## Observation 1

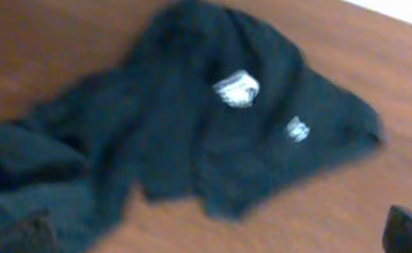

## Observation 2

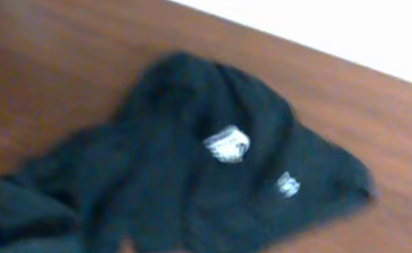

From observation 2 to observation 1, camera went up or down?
down
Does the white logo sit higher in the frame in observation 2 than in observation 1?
no
